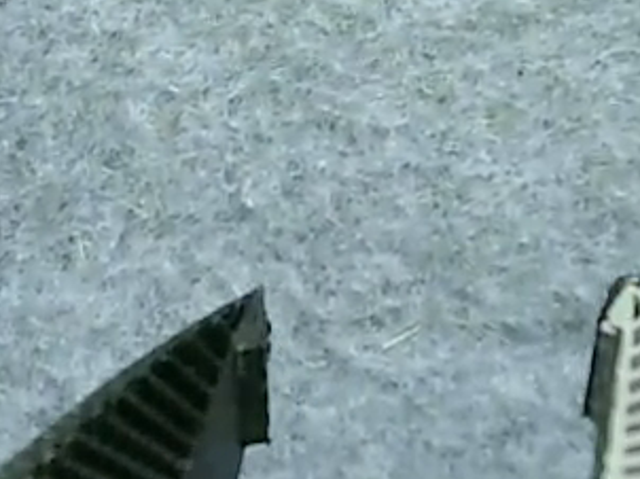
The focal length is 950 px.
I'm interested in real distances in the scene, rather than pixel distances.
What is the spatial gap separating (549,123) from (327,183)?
0.122ft

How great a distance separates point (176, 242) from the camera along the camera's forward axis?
161mm

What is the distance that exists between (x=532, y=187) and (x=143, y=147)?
6.6 cm

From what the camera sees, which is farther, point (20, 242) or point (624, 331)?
point (20, 242)

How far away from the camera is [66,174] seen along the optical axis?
167mm

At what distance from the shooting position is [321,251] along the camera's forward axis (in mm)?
155

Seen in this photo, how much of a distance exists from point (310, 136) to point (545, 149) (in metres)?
0.039

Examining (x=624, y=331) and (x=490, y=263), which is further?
(x=490, y=263)

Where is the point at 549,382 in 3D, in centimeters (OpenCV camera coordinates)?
(3.4, 2.1, 14.5)

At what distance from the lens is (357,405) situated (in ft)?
0.491

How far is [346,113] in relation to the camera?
0.159 m

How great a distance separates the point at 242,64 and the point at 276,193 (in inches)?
0.96

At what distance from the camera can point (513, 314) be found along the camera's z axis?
0.485ft

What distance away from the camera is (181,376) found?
0.373ft

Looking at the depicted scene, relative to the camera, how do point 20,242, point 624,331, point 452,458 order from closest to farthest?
point 624,331
point 452,458
point 20,242

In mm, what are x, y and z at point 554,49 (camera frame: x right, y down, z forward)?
(38, -31, 155)

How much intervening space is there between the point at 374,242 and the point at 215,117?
36 millimetres

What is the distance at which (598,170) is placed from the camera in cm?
15.0

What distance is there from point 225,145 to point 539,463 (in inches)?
2.81

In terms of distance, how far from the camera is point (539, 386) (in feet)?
0.477

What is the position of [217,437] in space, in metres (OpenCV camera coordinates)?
(-0.012, 0.022, 0.110)

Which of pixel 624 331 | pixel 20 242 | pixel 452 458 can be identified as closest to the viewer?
pixel 624 331
